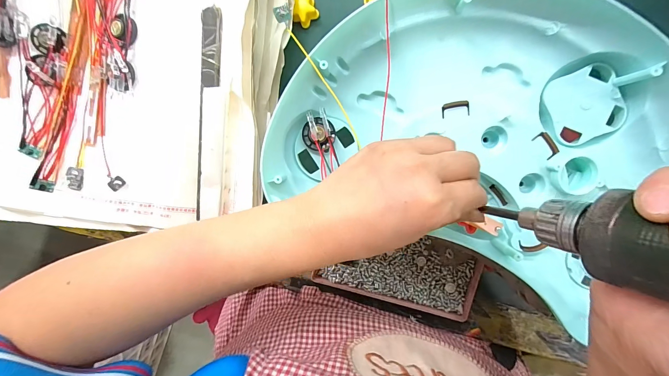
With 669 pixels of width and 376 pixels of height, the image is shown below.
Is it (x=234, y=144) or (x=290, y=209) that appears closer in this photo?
(x=290, y=209)

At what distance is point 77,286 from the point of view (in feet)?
0.54

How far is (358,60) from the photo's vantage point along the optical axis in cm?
23.6

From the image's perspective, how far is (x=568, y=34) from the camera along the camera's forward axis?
21.9 cm

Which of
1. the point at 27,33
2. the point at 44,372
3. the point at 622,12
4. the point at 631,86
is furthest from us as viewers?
the point at 27,33

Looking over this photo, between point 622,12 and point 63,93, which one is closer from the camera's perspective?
point 622,12

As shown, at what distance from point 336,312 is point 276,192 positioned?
12.7 cm

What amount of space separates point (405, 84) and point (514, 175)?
118mm

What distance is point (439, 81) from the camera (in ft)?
0.78

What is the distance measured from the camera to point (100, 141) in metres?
0.27

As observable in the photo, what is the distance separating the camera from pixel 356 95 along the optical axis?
0.25 m

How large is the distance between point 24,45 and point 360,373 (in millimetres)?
390

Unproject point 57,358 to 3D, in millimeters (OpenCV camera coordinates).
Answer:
(-148, 91, 156)

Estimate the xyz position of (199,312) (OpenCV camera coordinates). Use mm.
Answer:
(-246, 227, 534)

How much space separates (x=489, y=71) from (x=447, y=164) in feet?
0.42

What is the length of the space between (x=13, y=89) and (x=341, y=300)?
358mm

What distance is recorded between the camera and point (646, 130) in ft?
0.75

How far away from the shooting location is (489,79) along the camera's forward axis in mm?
240

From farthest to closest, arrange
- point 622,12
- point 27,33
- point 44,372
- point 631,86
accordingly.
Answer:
point 27,33, point 631,86, point 622,12, point 44,372

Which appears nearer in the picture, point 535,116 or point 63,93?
point 535,116

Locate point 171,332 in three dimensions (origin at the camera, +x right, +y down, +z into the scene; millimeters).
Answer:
(-605, 540, 1088)

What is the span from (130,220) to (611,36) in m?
0.43

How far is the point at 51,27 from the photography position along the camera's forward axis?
0.860ft
